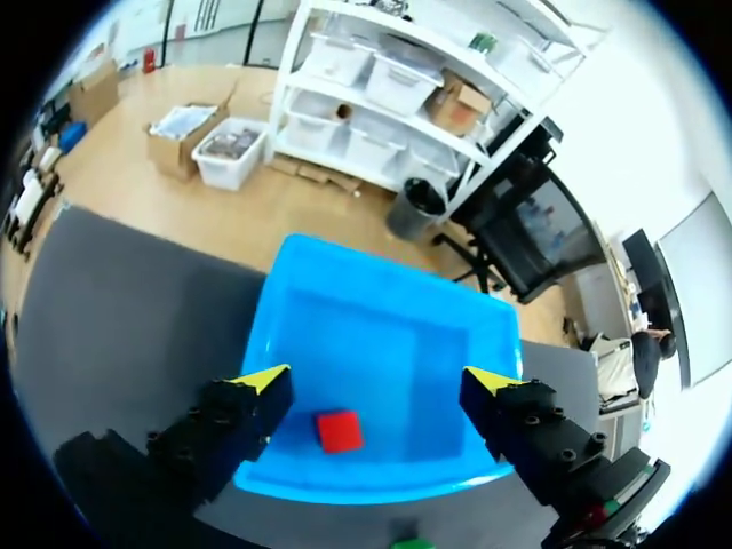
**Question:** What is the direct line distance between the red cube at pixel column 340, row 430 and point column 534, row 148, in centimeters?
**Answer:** roughly 165.9cm

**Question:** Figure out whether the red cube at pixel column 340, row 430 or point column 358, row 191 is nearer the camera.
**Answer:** the red cube at pixel column 340, row 430

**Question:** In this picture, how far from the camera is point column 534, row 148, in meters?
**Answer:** roughly 1.090m

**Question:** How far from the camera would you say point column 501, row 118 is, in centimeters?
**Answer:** roughly 111.6cm

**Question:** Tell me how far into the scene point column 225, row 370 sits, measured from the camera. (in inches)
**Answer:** roughly 6.3in

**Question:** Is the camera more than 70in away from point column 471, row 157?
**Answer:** no

